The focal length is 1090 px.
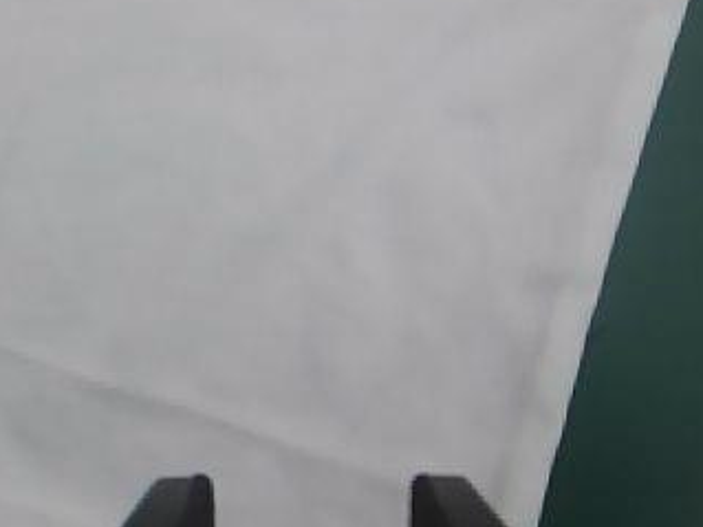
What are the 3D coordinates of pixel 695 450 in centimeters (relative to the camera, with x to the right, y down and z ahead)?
(8.0, 4.4, 26.1)

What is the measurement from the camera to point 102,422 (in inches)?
11.05

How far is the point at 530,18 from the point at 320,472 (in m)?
0.125

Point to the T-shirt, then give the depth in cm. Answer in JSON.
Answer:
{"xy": [142, 122], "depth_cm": 28.7}

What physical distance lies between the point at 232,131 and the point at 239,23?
29 millimetres

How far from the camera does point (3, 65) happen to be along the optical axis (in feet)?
0.966

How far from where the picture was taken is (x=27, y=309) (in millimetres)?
286

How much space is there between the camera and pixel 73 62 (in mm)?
292

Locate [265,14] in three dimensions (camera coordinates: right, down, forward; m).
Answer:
(-0.023, -0.066, 0.286)

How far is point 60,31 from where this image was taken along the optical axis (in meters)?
0.293

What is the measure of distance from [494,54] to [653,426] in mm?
99

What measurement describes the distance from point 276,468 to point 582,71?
0.410 feet

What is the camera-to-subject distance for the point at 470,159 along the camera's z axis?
0.902ft

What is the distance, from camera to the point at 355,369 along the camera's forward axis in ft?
0.896

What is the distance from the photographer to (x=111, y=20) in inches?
11.49
